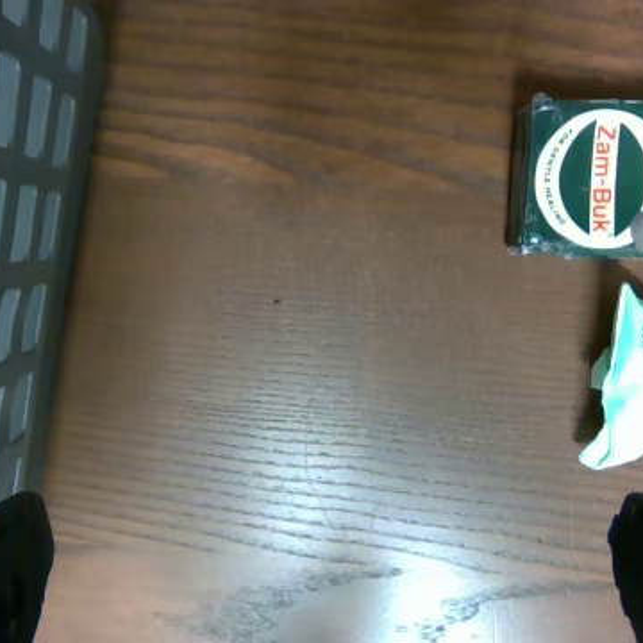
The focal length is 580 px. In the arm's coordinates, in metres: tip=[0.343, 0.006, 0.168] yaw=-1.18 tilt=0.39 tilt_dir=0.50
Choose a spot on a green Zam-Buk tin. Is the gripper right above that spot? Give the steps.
Green Zam-Buk tin: at (597, 167)
Where the gripper would land: (339, 368)
Gap right in the picture ≈ 0.104 m
Gap up in the picture ≈ 0.087 m
Picture right, in the arm's axes = (cos(yaw), sin(yaw)) = (cos(-1.18), sin(-1.18)) = (0.381, -0.925)
Picture up, in the arm's axes = (-sin(yaw), cos(yaw)) = (0.925, 0.381)
Move = gap right * picture right + gap up * picture up = 0.104 * (0.381, -0.925) + 0.087 * (0.925, 0.381) = (0.120, -0.063) m
New position = tip + move = (0.343, 0.006) + (0.120, -0.063) = (0.463, -0.057) m
Distance to move = sqrt(0.120^2 + (-0.063)^2) = 0.136 m
Lined up (within 0.02 m)? 0.136 >= 0.02, so no
